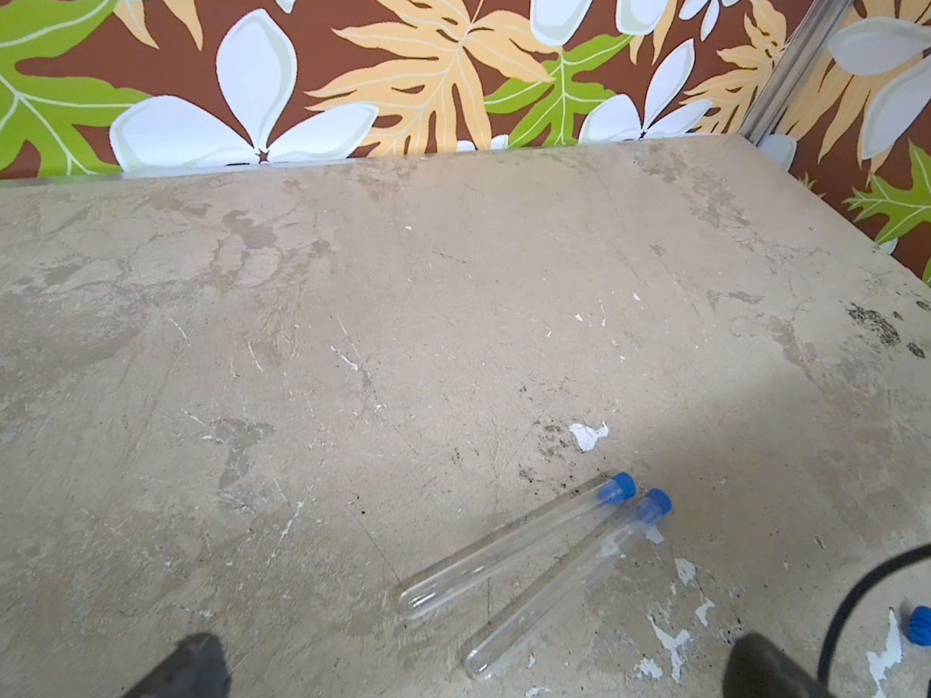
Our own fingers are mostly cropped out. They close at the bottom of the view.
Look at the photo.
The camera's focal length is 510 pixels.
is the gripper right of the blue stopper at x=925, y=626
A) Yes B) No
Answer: B
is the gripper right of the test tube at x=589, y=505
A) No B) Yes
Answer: A
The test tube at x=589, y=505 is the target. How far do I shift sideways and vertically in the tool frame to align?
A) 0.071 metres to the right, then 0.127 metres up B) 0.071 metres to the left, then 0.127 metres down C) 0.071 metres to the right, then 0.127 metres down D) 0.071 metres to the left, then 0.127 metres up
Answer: C
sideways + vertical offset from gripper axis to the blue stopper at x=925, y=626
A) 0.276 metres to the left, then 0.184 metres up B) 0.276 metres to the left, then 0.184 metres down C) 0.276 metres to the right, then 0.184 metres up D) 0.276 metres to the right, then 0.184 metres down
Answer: D
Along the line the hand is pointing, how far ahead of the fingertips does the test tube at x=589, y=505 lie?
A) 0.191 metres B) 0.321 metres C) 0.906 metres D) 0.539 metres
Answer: A
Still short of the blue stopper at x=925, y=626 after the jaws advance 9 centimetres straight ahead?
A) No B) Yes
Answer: B
